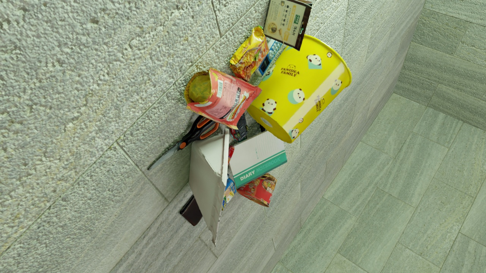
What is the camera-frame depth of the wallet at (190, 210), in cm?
110.0
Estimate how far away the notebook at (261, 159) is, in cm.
114.5
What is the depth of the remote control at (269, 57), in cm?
99.6
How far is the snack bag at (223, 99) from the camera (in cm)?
84.0
